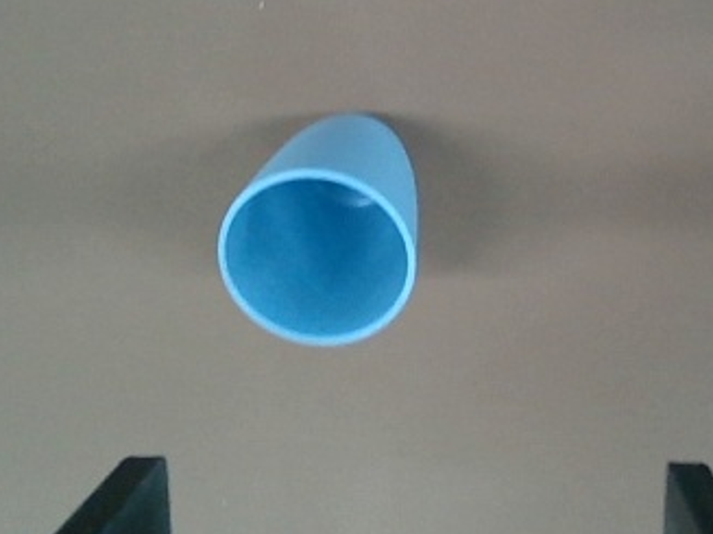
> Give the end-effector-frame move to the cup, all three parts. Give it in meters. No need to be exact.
0.07 metres left; 0.00 metres up; 0.25 metres forward
